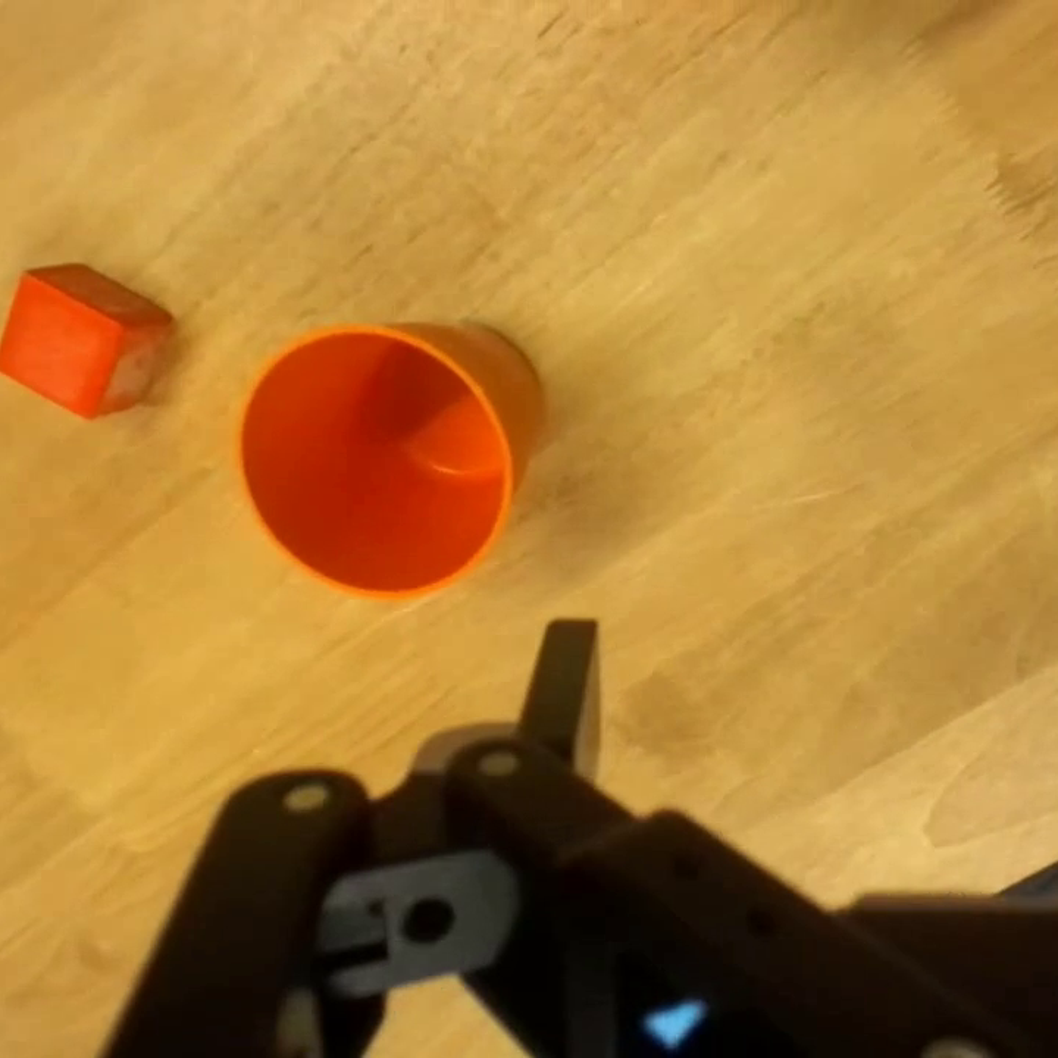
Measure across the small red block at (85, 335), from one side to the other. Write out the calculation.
Actual size ≈ 4.5 cm
Edges: (51, 401), (114, 281)
Size in pixels = √((114 − 51)² + (401 − 281)²) = 136 px
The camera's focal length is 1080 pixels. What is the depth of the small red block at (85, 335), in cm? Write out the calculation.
Distance = focal length × actual size / size in pixels = 1080 × 4.5 / 136 = 35.7 cm
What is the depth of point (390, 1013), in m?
0.462
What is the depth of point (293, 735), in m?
0.425
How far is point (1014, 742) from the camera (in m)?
0.390
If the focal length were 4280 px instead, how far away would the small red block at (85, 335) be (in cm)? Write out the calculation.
Distance = focal length × actual size / size in pixels = 4280 × 4.5 / 136 = 141.6 cm
